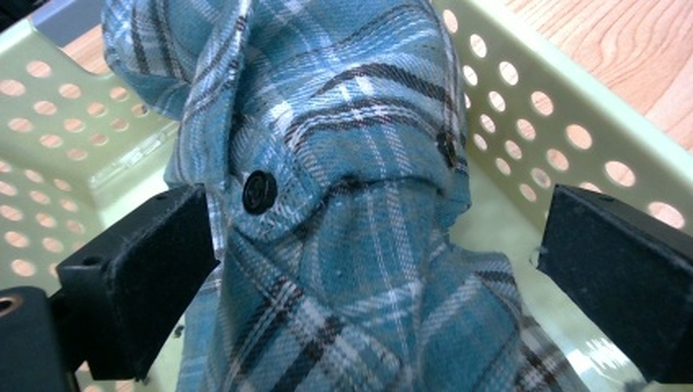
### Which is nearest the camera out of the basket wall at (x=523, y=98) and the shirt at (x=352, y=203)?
The shirt is the nearer one.

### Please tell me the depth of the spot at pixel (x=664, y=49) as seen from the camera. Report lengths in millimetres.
It's 180 mm away.

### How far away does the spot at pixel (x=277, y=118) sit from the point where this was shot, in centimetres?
Maybe 9.1 cm.

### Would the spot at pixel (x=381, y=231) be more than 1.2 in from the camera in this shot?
Yes

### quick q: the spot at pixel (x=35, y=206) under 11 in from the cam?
Yes

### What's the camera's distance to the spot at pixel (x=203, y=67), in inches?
4.6 in.

